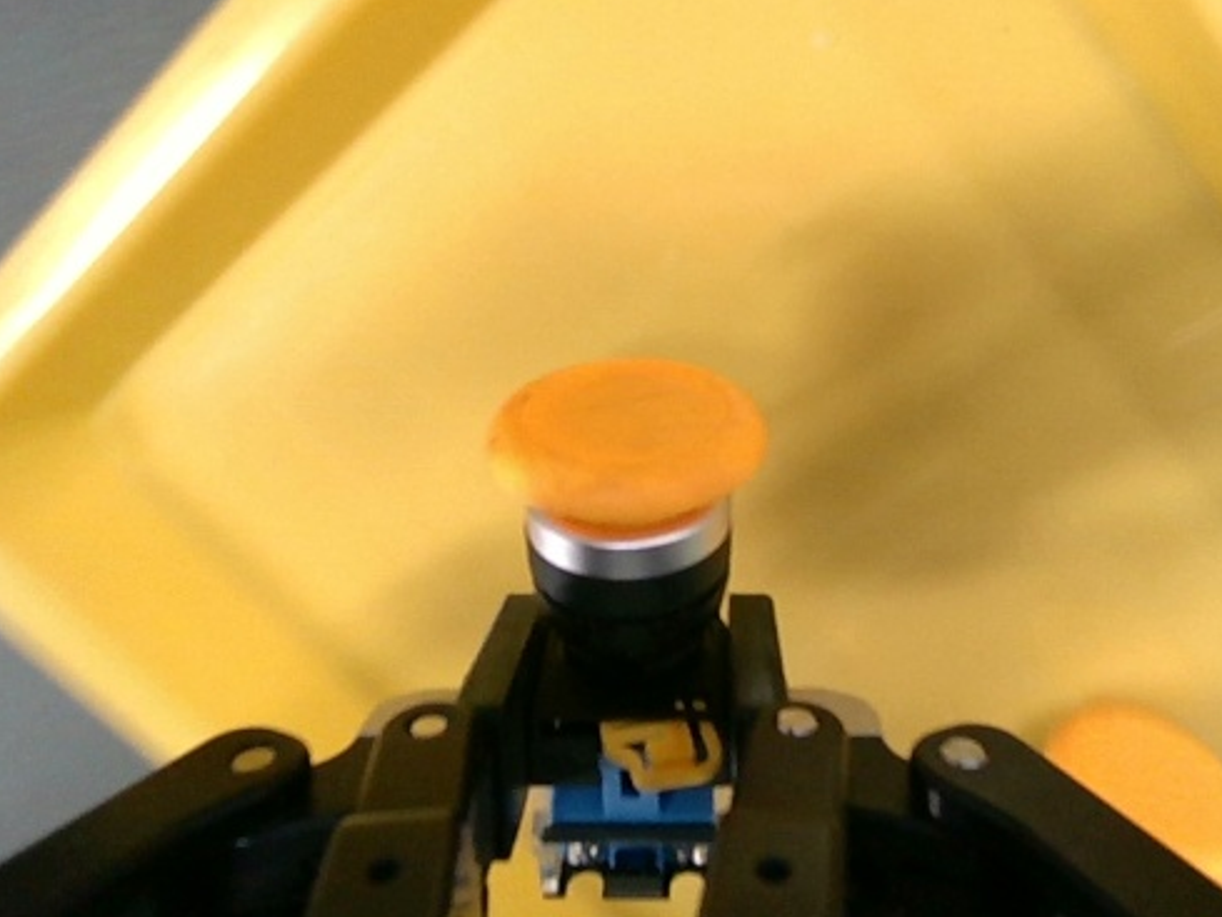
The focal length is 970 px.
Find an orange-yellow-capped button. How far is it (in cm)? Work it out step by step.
Location: (635, 443)
Endpoints: (491, 446), (763, 446)
Size in the image = 763 - 491 = 272 px
Real size ≈ 3.6 cm
Distance = focal length · real size / size in the image = 970 · 3.6 / 272 = 12.8 cm
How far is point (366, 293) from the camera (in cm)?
19.5
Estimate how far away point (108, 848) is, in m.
0.095
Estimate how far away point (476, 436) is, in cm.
20.5
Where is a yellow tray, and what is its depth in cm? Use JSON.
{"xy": [903, 76], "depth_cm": 16.5}
